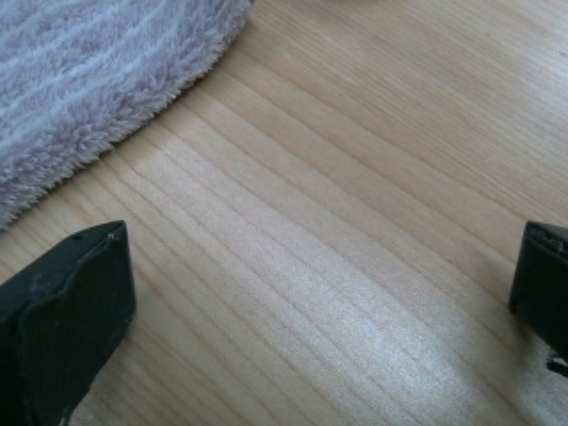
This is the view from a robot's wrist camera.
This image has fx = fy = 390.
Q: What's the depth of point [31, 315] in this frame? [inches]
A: 2.1 inches
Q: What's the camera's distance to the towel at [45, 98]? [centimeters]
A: 11.1 centimeters
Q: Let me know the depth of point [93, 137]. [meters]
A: 0.111 meters
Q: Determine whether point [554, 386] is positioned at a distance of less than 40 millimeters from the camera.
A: No
